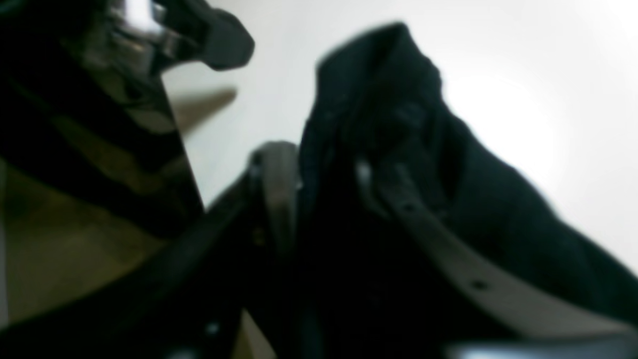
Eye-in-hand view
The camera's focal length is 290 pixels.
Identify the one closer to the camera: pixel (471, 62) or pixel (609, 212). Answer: pixel (609, 212)
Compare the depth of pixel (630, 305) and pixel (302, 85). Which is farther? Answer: pixel (302, 85)
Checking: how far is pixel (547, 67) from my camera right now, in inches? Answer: 9 inches
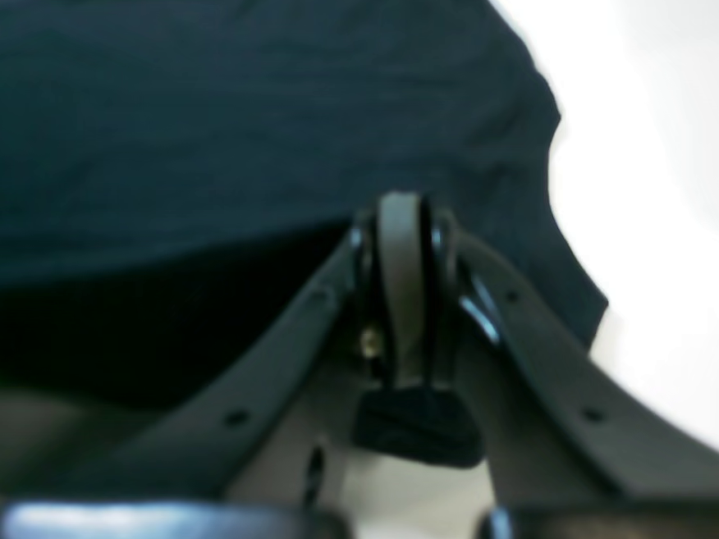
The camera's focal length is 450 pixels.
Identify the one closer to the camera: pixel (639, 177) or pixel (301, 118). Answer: pixel (639, 177)
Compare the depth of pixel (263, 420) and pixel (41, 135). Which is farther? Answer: pixel (41, 135)
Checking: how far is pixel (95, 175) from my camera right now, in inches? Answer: 11 inches
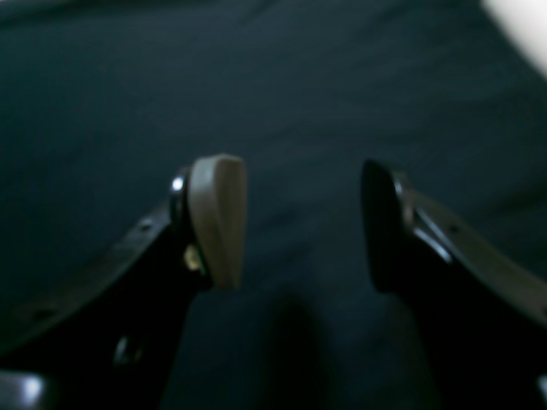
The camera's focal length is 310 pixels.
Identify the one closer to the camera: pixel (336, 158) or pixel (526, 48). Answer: pixel (336, 158)
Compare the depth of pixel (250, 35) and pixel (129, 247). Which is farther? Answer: pixel (250, 35)
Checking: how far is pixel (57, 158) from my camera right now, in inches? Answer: 7 inches
